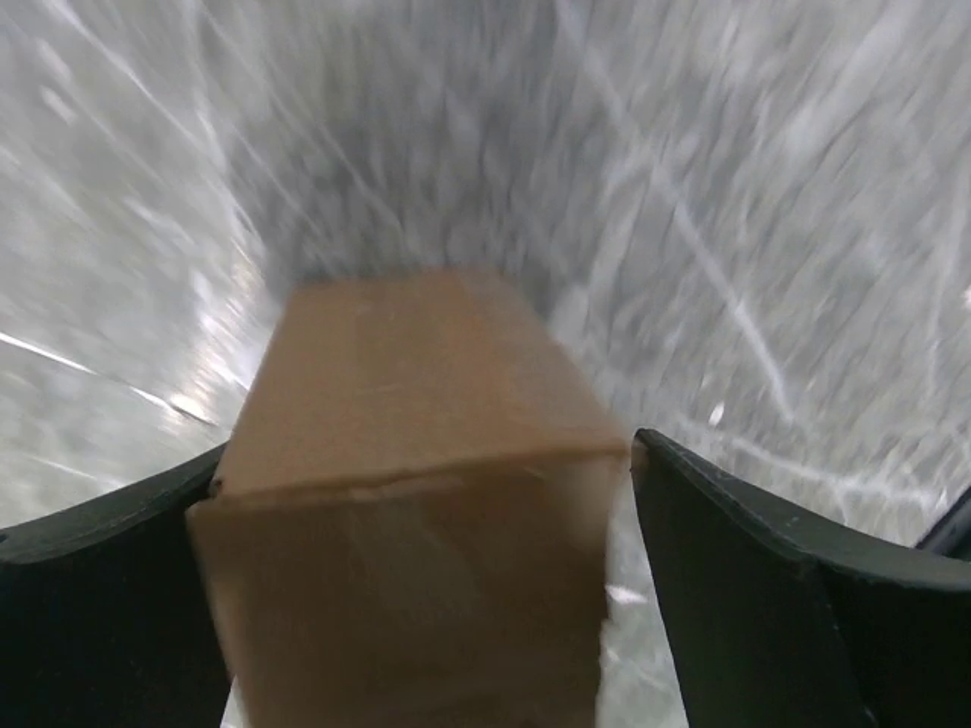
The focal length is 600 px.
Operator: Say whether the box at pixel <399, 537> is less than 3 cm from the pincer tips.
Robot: No.
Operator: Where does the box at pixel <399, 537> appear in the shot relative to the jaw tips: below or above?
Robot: Below.
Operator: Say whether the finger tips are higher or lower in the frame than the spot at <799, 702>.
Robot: Higher.
